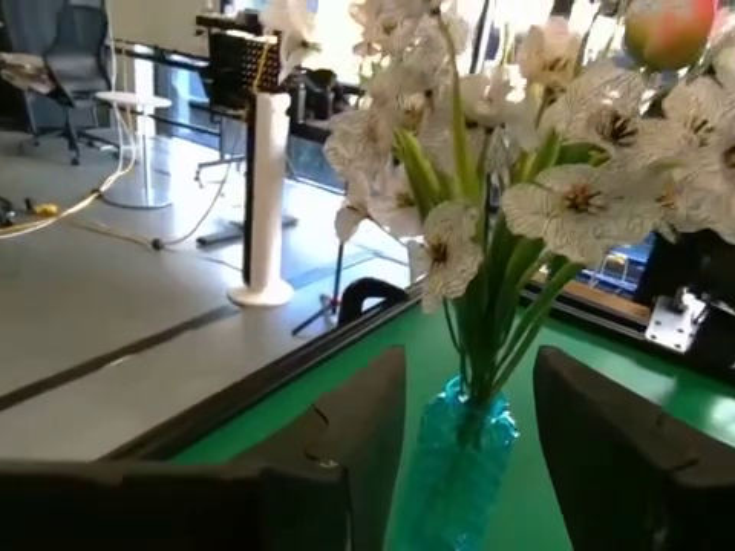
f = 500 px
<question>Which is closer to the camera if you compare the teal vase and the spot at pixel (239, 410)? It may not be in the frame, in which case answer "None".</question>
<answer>the teal vase</answer>
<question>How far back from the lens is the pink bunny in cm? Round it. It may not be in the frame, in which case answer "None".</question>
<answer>None</answer>
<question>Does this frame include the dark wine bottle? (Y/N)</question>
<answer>N</answer>
